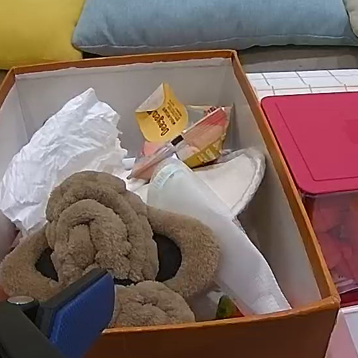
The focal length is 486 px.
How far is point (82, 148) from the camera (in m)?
0.345
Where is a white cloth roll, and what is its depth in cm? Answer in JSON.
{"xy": [223, 240], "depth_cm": 27.9}
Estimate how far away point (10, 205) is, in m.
0.301
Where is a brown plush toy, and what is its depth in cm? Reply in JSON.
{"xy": [106, 234], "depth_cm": 24.9}
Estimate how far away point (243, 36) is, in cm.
69.1
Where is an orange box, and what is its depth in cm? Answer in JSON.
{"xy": [171, 351], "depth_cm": 20.6}
